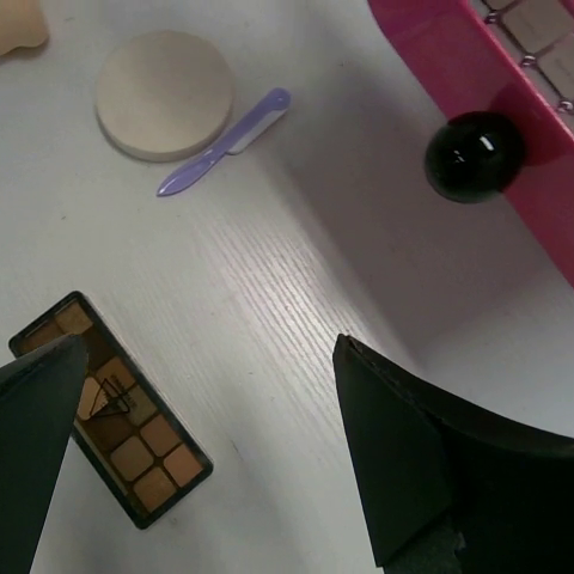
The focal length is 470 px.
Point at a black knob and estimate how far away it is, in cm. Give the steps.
Position in the image: (476, 154)
Opposite edges: (439, 192), (510, 121)
Apparent span = sqrt((510 - 439)**2 + (192 - 121)**2) = 100 px
Physical span ~ 3.4 cm
Distance from the camera = focal length * physical span / apparent span = 470 * 3.4 / 100 = 16.0 cm
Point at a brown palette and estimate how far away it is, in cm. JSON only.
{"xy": [139, 447], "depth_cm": 25.9}
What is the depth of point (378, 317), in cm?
27.6
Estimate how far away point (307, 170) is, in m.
0.295
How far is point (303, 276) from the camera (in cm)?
28.2
